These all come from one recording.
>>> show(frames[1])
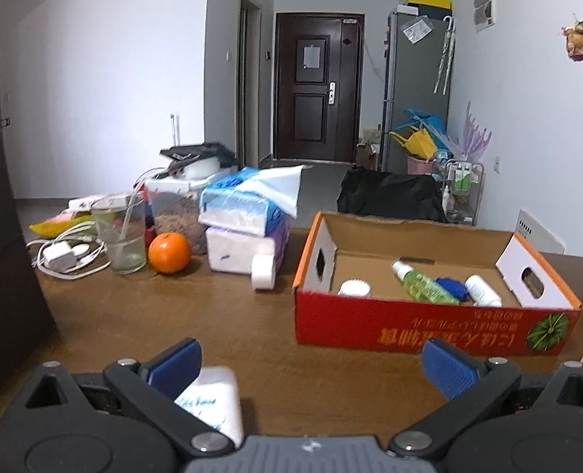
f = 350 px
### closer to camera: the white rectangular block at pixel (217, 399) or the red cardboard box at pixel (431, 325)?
The white rectangular block is closer.

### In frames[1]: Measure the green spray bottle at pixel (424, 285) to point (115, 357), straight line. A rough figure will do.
It comes to 38 centimetres.

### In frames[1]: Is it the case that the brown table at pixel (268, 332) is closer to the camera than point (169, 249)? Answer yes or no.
Yes

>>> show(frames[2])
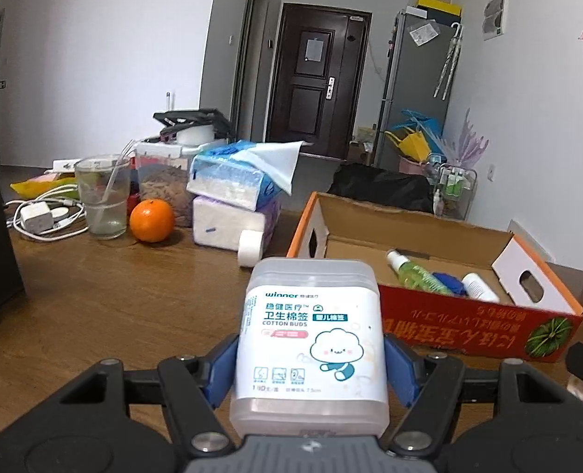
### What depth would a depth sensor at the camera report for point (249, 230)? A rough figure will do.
42 centimetres or so.

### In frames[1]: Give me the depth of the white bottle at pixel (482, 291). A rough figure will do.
Roughly 40 centimetres from the viewpoint.

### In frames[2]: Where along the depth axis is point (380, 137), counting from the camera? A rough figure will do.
Depth: 291 centimetres.

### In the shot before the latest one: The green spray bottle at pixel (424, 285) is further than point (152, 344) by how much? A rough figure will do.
It's 6 centimetres deeper.

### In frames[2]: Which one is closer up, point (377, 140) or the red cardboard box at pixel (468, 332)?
The nearer one is the red cardboard box at pixel (468, 332).

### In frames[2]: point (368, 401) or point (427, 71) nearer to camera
Looks like point (368, 401).

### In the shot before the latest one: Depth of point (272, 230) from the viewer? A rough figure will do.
About 48 centimetres.

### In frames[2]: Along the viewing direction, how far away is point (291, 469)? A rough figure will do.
Its depth is about 5 centimetres.

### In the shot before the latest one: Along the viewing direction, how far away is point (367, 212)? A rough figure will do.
I'd say 157 centimetres.

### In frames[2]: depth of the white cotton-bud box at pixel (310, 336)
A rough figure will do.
The white cotton-bud box at pixel (310, 336) sits about 13 centimetres away.

